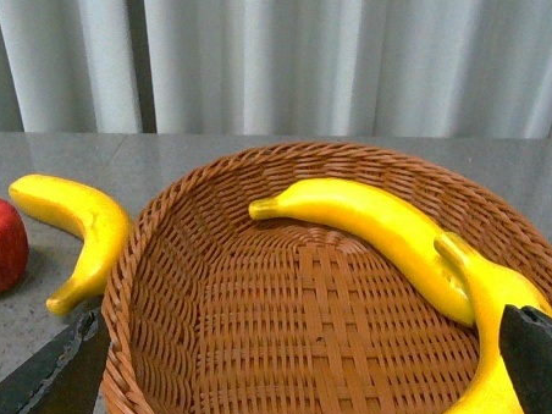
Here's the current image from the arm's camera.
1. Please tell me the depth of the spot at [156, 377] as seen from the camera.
Estimated at 234 millimetres.
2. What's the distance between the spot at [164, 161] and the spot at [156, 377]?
344 millimetres
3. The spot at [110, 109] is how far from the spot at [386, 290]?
The distance is about 440 millimetres.
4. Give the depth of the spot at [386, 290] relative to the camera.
338 millimetres from the camera.
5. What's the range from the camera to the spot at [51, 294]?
I'd say 337 millimetres.
